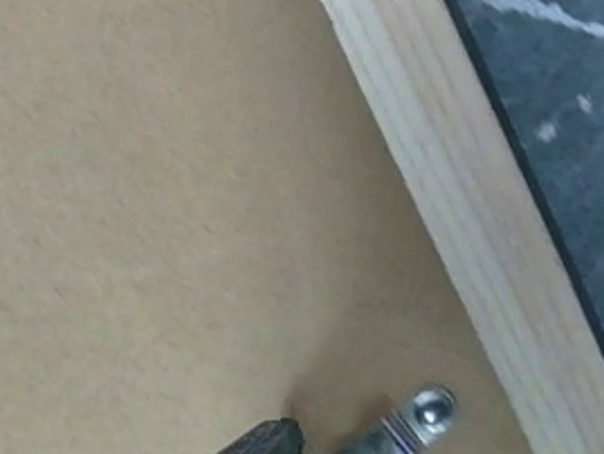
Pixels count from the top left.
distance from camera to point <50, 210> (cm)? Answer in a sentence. From where the picture was taken, point <50, 210> is about 17.0 cm away.
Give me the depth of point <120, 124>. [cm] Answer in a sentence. The camera sees point <120, 124> at a depth of 16.4 cm.
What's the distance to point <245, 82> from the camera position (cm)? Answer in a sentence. The depth of point <245, 82> is 15.6 cm.
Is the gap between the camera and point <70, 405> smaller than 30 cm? yes
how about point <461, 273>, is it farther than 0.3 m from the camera no
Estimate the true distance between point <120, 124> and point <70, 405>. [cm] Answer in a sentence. The distance separating point <120, 124> and point <70, 405> is roughly 4.8 cm.
